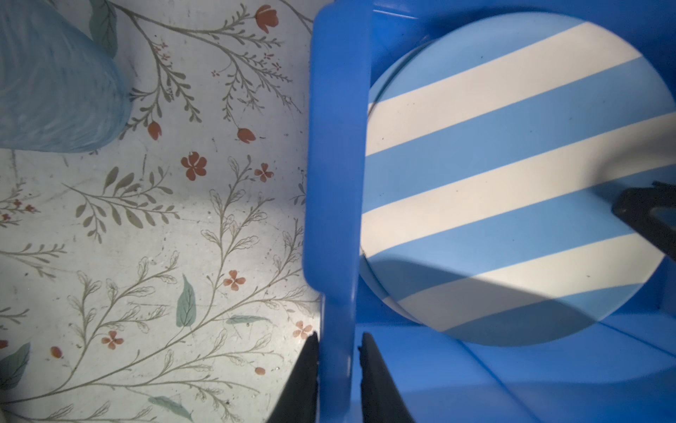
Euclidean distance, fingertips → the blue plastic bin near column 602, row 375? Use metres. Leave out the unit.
0.18
